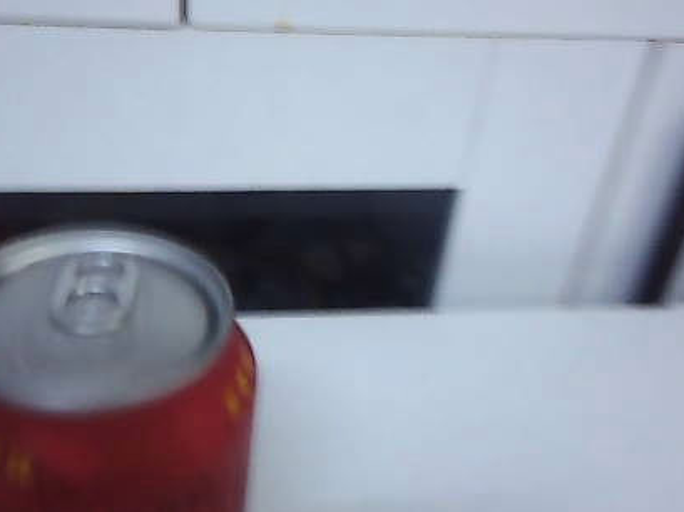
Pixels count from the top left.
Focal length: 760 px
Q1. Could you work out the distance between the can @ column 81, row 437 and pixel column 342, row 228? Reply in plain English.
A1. That's roughly 0.236 m.

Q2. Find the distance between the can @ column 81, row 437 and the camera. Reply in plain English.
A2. The can @ column 81, row 437 sits about 0.114 m away.

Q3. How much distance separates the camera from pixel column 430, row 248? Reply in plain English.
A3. Around 0.358 m.

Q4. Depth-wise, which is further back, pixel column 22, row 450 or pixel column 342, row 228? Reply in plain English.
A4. It's pixel column 342, row 228.

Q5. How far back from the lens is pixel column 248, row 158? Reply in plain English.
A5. Close to 0.314 m.

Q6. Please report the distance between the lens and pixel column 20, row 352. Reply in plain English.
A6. Pixel column 20, row 352 sits about 0.123 m away.

